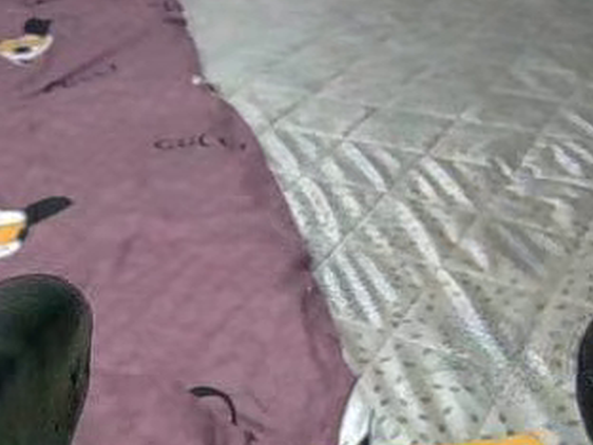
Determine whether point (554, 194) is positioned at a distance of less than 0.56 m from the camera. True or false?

false

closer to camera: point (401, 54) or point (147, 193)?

Point (147, 193) is nearer.

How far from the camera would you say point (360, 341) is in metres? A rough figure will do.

0.61 m or so.

